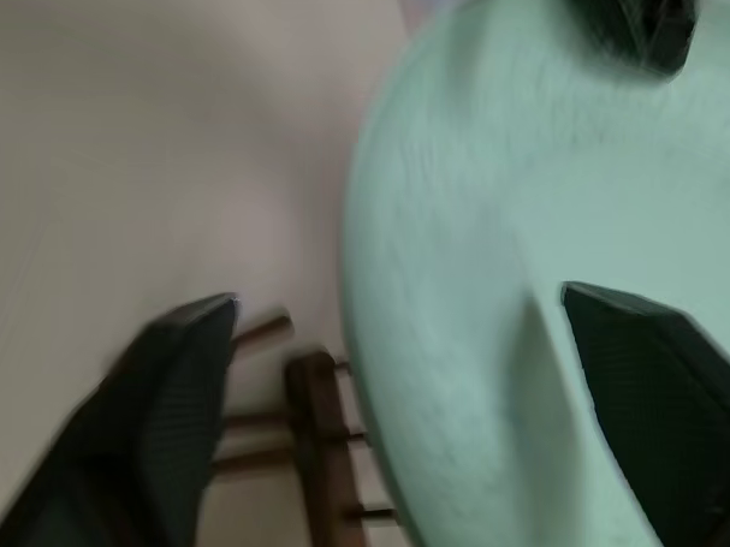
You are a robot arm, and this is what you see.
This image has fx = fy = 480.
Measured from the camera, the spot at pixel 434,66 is 0.116m away.
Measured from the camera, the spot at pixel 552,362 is 0.111m away.
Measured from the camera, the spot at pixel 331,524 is 0.230m away.
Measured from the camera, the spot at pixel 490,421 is 0.100m away.
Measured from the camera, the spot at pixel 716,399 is 0.063m away.
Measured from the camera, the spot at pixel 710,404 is 0.064m away.
